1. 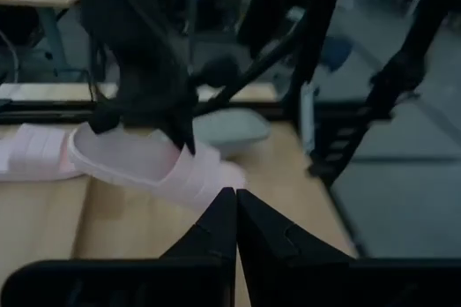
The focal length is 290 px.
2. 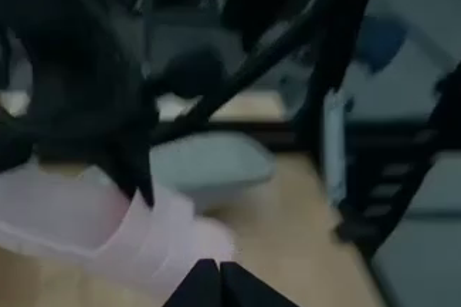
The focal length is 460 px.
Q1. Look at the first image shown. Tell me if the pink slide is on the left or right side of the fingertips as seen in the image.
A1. left

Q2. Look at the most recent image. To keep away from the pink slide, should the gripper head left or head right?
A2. right

